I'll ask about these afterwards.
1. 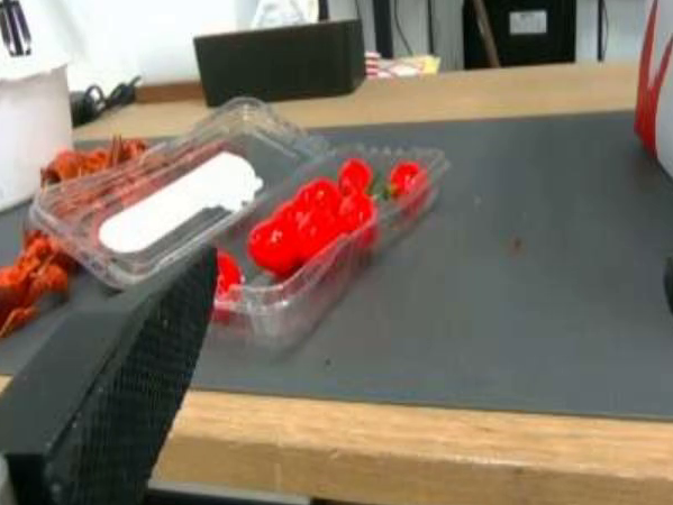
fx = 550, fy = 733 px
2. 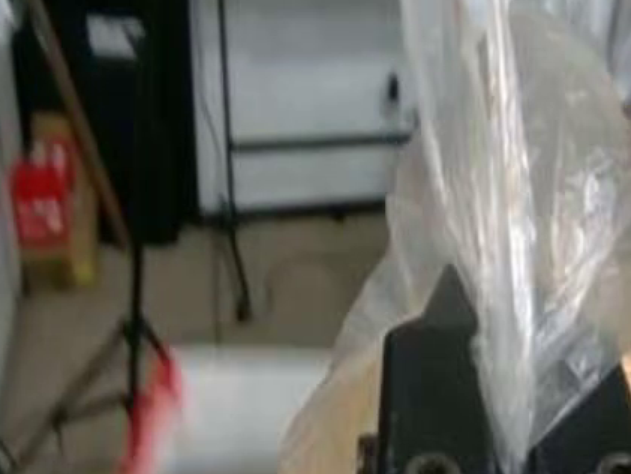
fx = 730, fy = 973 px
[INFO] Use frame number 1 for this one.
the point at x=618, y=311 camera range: 0.264m
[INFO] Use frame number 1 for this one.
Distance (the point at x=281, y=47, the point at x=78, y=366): 0.746m
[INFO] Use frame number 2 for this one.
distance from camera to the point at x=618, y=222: 0.129m
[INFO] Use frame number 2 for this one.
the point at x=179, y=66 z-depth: 2.582m
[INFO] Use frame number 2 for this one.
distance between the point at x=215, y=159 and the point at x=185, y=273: 0.391m
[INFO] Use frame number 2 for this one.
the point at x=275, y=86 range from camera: 2.661m
